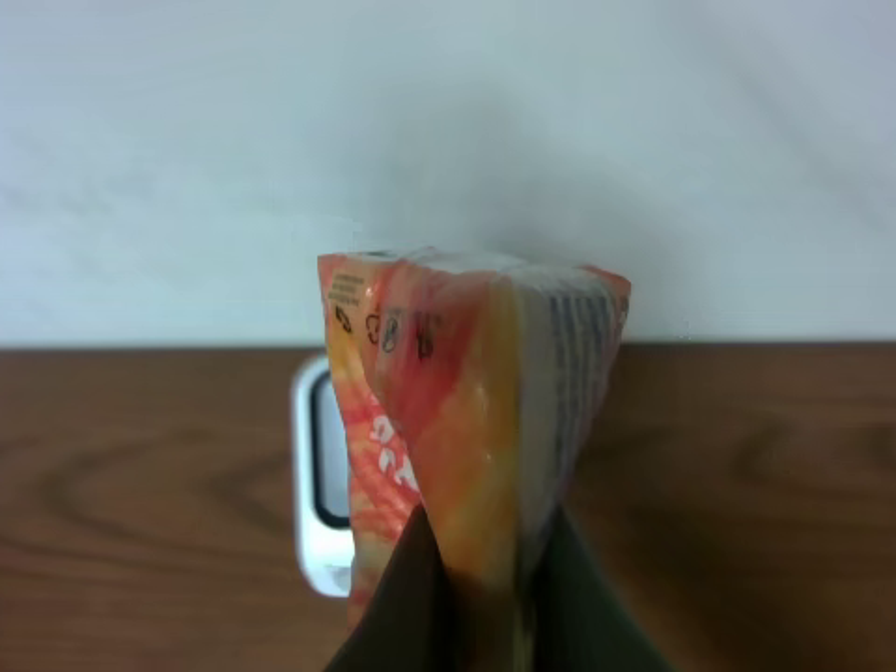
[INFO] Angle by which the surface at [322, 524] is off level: 13°
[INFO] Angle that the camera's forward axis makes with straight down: 32°
